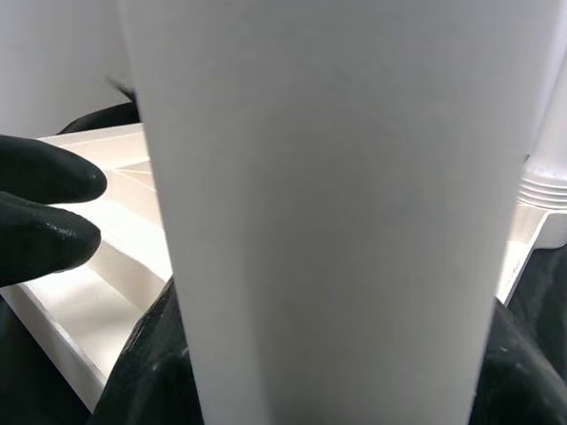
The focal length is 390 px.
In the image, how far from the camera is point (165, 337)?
0.206ft

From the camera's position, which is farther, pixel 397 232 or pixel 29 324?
pixel 29 324

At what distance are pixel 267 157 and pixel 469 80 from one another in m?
0.026

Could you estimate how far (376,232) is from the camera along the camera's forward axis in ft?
0.174

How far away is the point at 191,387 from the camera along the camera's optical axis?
0.204ft

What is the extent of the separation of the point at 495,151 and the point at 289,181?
0.027m

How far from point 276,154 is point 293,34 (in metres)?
0.015

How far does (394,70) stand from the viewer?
0.150 feet

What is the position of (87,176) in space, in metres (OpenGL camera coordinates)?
(-0.091, 0.017, -0.174)

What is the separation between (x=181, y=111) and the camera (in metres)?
0.051

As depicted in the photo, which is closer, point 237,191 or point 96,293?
point 237,191

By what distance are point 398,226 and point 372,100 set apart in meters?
0.017

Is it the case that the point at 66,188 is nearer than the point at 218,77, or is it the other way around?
the point at 218,77

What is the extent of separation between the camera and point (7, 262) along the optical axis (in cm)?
10.0

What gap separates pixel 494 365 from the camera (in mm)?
63

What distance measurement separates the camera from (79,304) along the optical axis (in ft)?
0.675

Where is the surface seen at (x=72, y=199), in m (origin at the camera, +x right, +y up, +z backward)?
(-0.097, 0.006, -0.173)

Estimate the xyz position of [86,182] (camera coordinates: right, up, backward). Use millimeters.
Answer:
(-91, 14, -174)

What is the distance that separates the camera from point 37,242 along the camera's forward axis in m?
0.105

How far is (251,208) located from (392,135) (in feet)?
0.069

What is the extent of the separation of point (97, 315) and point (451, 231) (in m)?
0.198
